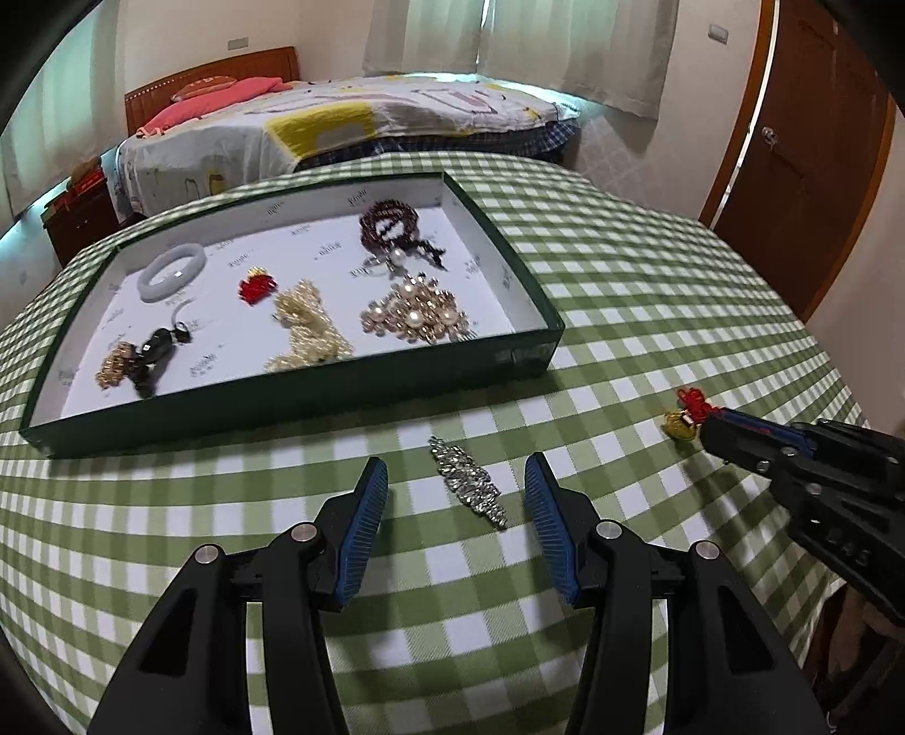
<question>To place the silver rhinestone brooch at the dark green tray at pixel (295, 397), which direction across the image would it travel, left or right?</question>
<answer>left</answer>
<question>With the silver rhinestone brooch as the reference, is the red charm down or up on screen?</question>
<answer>up</answer>
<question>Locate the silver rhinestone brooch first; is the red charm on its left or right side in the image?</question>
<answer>left</answer>
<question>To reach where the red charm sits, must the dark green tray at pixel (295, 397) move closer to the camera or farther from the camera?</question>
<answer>farther</answer>
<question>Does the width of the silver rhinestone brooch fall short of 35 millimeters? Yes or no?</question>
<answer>yes</answer>
